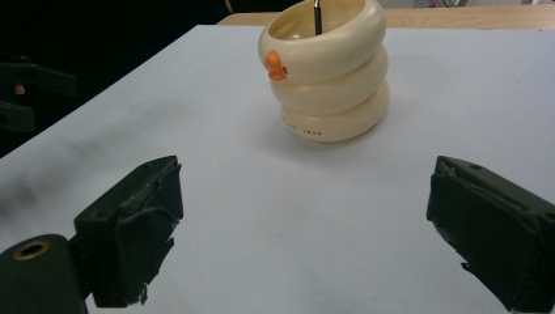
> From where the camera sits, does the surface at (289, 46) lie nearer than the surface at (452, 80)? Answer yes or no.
yes
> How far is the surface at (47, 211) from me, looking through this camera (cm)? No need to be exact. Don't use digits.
thirty-three centimetres
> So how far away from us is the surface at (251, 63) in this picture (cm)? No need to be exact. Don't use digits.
forty-two centimetres
